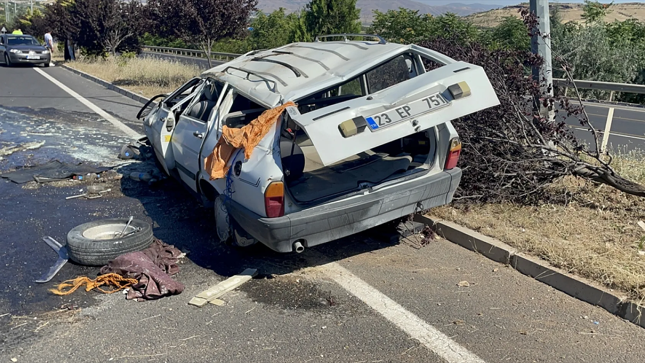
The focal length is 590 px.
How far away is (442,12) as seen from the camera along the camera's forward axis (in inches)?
1176

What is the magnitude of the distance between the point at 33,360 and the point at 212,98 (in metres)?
3.25

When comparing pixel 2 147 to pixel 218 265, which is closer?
pixel 218 265

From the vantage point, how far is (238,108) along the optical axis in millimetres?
6012

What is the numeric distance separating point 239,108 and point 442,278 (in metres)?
2.66

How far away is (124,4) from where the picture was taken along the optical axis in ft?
88.2

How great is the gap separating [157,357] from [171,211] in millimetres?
3150

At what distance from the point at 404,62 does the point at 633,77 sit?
63.4ft

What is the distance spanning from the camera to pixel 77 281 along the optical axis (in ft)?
15.6

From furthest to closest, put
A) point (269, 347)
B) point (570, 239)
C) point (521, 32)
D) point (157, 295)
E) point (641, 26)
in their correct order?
point (641, 26) → point (521, 32) → point (570, 239) → point (157, 295) → point (269, 347)

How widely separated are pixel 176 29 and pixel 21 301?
14.5 m

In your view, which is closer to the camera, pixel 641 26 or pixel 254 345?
pixel 254 345

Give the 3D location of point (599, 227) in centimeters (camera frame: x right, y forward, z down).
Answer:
(265, 562, 44)

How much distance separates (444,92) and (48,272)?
361 cm

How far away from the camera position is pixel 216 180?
531 centimetres

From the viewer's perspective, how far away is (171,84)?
18.1 metres

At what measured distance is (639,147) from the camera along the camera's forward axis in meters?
10.3

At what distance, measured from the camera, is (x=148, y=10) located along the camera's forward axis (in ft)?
60.1

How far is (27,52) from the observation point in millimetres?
27359

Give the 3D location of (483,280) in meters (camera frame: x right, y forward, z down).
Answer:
(1.34, 4.89, 0.83)

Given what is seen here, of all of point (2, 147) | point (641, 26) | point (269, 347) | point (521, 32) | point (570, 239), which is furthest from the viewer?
point (641, 26)

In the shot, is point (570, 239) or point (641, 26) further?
point (641, 26)

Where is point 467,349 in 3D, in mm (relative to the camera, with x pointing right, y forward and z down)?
(946, 3830, 1093)
